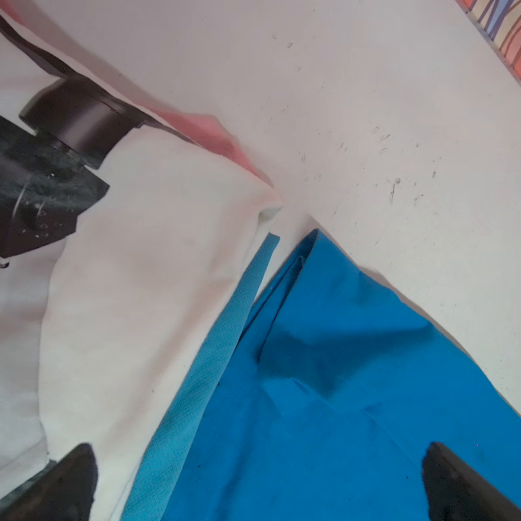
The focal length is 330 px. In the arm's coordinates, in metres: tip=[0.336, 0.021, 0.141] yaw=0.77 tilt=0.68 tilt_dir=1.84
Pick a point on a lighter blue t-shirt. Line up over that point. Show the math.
Lighter blue t-shirt: pixel (218, 353)
Where the gripper would land: (191, 394)
Error right in the image ≈ 0.014 m
Error up in the image ≈ 0.020 m
Image right, in the arm's axes = (cos(yaw), sin(yaw)) = (cos(0.77), sin(0.77)) = (0.718, 0.696)
Image up, in the arm's axes = (-sin(yaw), cos(yaw)) = (-0.696, 0.718)
Move = error right * image right + error up * image up = 0.014 * (0.718, 0.696) + 0.020 * (-0.696, 0.718) = (-0.004, 0.024) m
Target = tip + move = (0.336, 0.021) + (-0.004, 0.024) = (0.332, 0.045) m
Length of the move = sqrt((-0.004)^2 + 0.024^2) = 0.024 m
Already lined up (within 0.02 m)? 0.024 >= 0.02, so no
